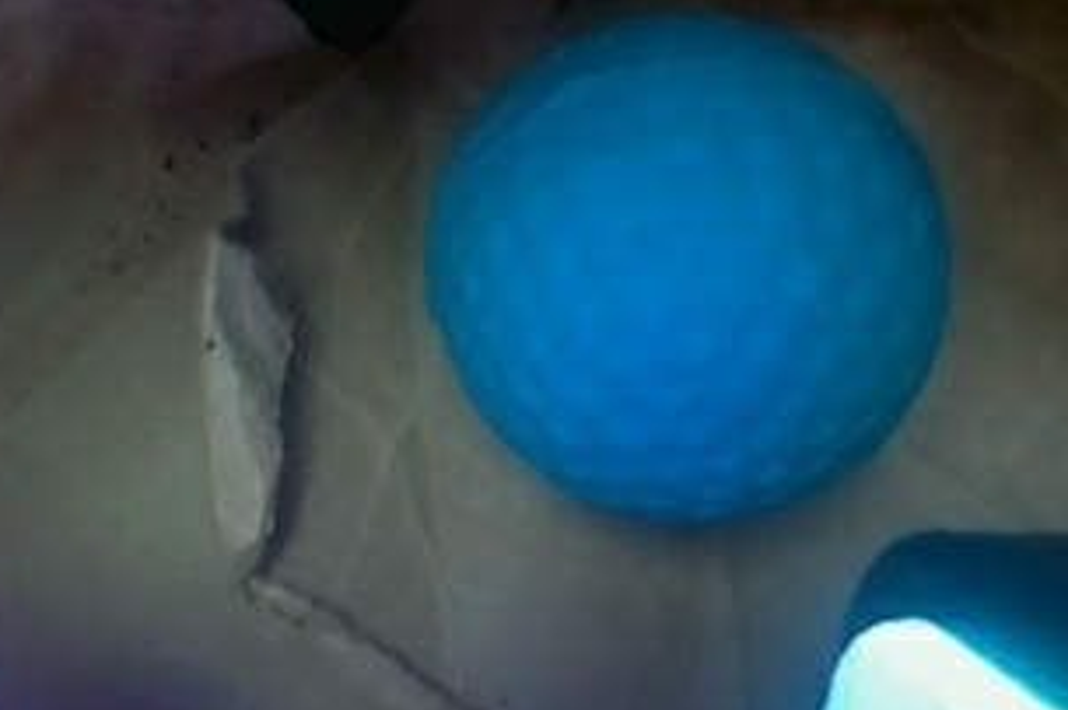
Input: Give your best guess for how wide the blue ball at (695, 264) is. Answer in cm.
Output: The true width of the blue ball at (695, 264) is 3.8 cm.
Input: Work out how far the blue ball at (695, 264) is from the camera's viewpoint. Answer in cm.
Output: The camera sees the blue ball at (695, 264) at a depth of 7.8 cm.
